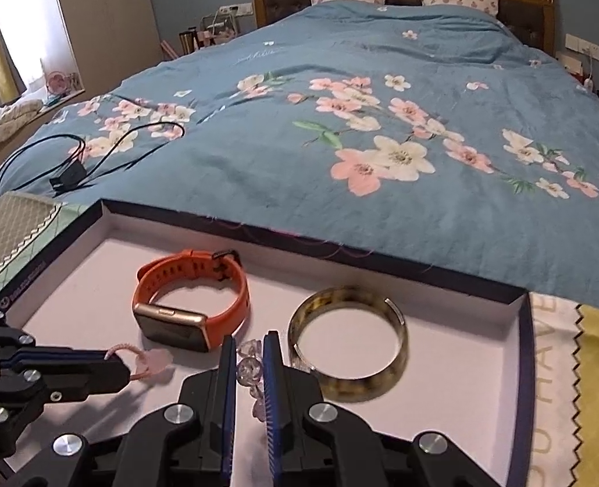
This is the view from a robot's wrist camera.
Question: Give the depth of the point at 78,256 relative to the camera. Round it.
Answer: approximately 23 cm

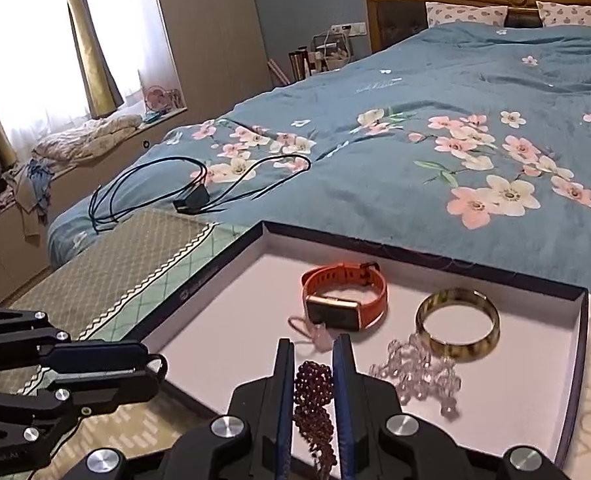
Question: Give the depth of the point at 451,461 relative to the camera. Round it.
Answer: approximately 7 cm

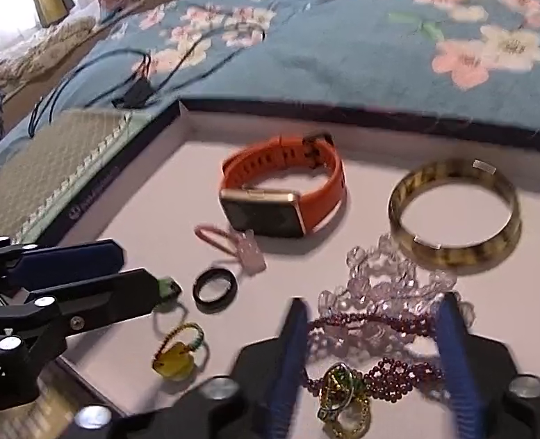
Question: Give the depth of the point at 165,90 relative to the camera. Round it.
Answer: approximately 67 cm

